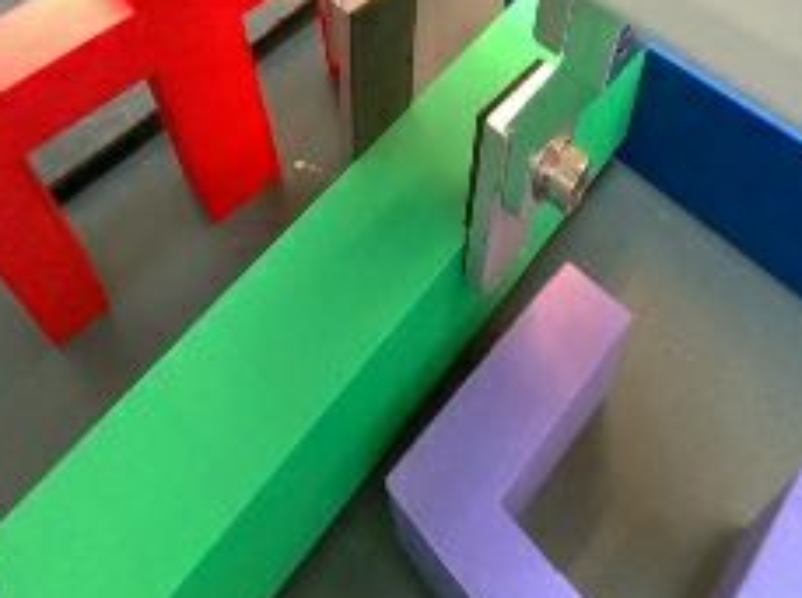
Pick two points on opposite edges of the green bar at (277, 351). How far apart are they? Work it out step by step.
Real size ≈ 5.6 cm
Edges: (219, 305), (386, 438)
Size in the image = √((386 - 219)² + (438 - 305)²) = 213 px
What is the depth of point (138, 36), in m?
0.157
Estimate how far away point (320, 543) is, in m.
0.149
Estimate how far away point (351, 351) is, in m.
0.136
